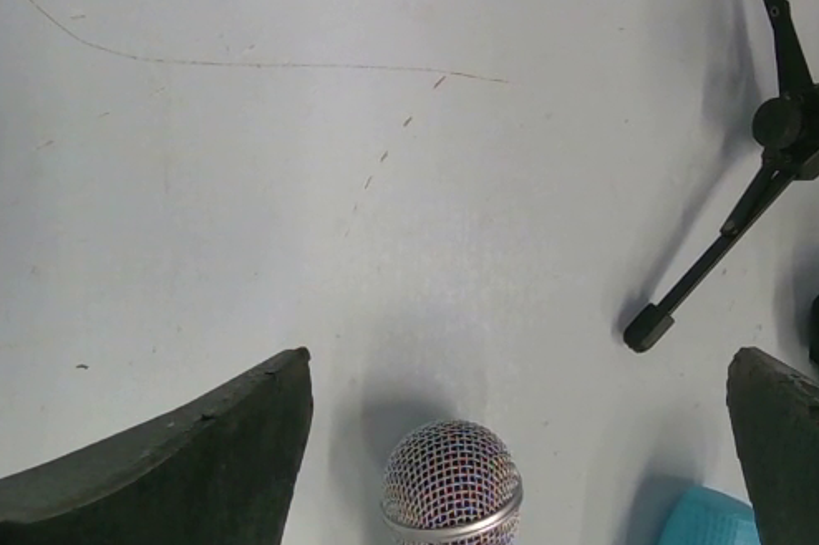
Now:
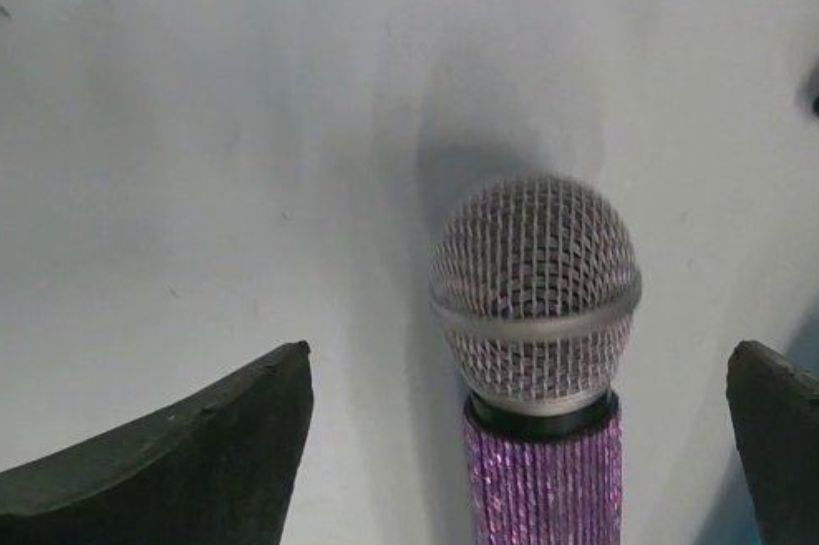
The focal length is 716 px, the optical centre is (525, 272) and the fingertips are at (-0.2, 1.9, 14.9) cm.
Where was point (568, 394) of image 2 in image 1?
out of view
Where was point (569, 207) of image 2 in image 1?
[471, 443]
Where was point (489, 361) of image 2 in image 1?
out of view
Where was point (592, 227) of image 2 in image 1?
[486, 456]
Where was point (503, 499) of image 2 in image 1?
out of view
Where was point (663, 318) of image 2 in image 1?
[542, 495]
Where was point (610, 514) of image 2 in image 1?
out of view
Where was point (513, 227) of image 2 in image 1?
[436, 464]
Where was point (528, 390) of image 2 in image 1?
out of view
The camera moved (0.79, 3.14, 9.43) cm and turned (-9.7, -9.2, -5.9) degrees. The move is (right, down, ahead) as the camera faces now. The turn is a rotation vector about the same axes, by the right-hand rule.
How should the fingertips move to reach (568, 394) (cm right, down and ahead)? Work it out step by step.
Match in image 1: out of view, so can't triangulate
Depth by eye ≈ 16.2 cm
Right of the camera = (x - centre x) · depth / focal length = (568 - 525) · 16.2 / 716 = 1.0 cm
Down from the camera = (y - centre y) · depth / focal length = (394 - 272) · 16.2 / 716 = 2.8 cm
Offset = (right, down, depth) - fingertips = (1.0, 2.8, 16.2) - (-0.2, 1.9, 14.9) = (1.2, 0.9, 1.3) cm
Between the fingers? maybe
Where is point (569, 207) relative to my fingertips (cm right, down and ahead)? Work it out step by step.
Match in image 1: (471, 443)
Lens distortion: small
Corrected for the turn = (471, 443) rotated by (9.7, 9.2, 5.9) degrees = (575, 318)
Shift in y = 318 - 207 = 111 px
Pixels from centre = 318 - 272 = 46 px
Depth = (focal length · move down - pixels from centre · move ahead) / shift = (716 · 3.14 - 46 · 9.43) / 111 = (2248.24 - 433.78) / 111 = 1814.46 / 111 = 16.3 cm
Right of the camera = (x - centre x) · depth / focal length = (569 - 525) · 16.3 / 716 = 1.0 cm
Down from the camera = (y - centre y) · depth / focal length = (207 - 272) · 16.3 / 716 = -1.5 cm
Offset = (right, down, depth) - fingertips = (1.0, -1.5, 16.3) - (-0.2, 1.9, 14.9) = (1.2, -3.4, 1.4) cm
Between the fingers? no
